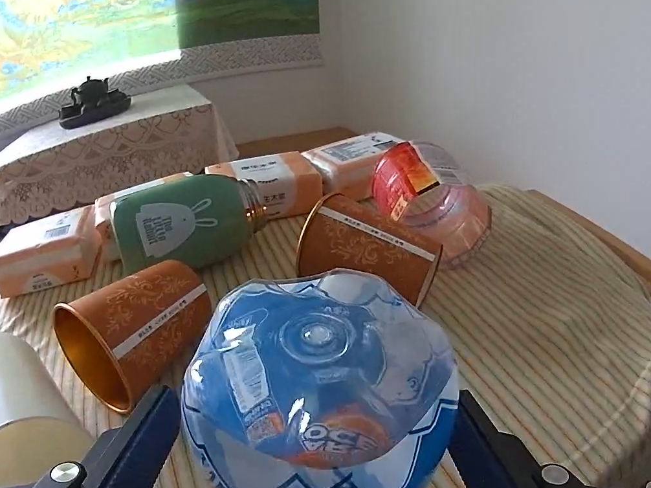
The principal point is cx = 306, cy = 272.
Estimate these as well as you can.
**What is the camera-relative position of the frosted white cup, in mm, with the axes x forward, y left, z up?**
(120, 121, -57)

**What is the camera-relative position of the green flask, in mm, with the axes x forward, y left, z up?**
(286, 86, 44)

